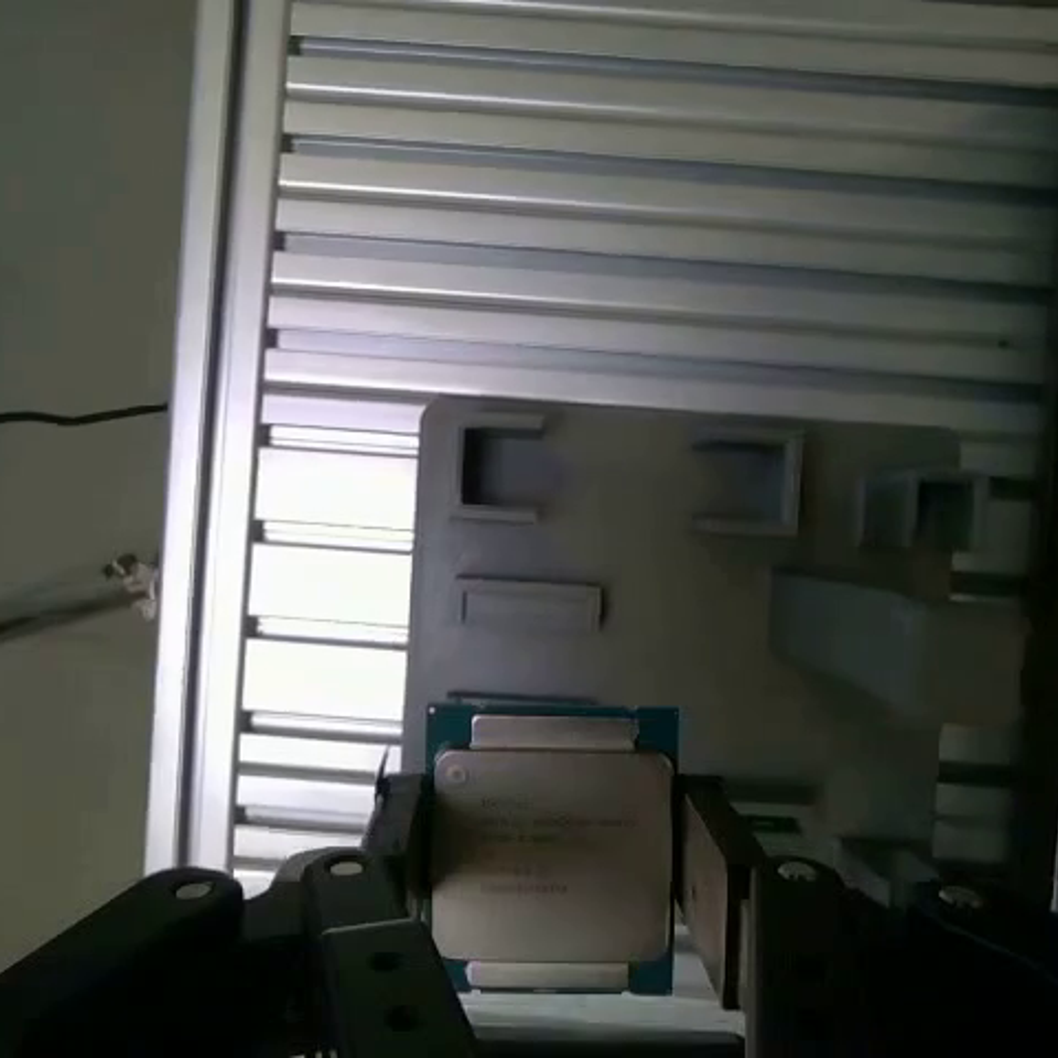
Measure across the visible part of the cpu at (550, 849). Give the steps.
True size ≈ 5.0 cm
Edge pixels: (549, 989), (553, 707)
Apparent size = √((553 − 549)² + (989 − 707)²) = 282 px
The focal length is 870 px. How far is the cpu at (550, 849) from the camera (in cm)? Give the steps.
Distance = focal length × true size ÷ apparent size = 870 × 5.0 ÷ 282 = 15.4 cm
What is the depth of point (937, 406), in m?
0.35
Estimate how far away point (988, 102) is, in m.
0.35
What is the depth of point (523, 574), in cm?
35.1
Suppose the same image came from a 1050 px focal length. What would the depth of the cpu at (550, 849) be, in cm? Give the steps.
Distance = focal length × true size ÷ apparent size = 1050 × 5.0 ÷ 282 = 18.6 cm
